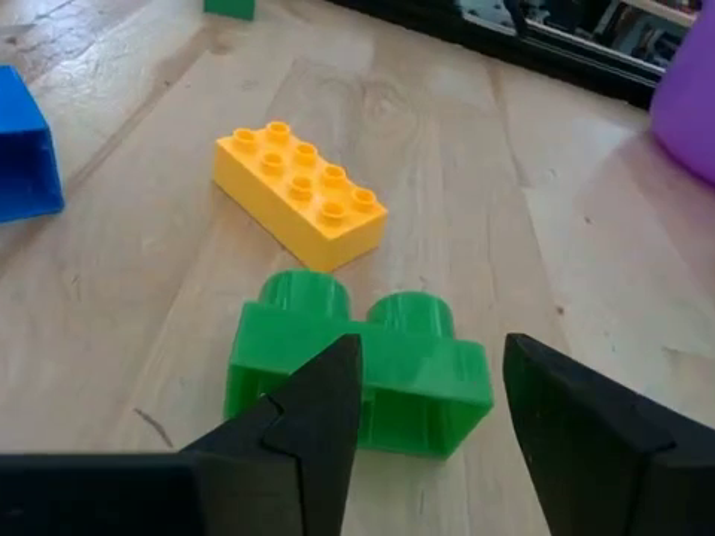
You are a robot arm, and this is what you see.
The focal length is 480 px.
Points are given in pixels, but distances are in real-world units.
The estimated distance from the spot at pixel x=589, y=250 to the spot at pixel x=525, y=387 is one hundred sixty-seven millimetres.
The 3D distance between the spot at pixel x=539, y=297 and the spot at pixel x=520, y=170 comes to one hundred four millimetres.
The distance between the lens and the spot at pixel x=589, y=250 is two hundred thirty-one millimetres.
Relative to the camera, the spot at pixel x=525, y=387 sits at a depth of eighty-nine millimetres.
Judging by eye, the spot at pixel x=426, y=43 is three hundred eighty-seven millimetres from the camera.
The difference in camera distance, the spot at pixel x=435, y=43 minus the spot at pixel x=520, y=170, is one hundred twenty millimetres.
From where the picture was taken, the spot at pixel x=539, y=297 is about one hundred ninety-seven millimetres away.
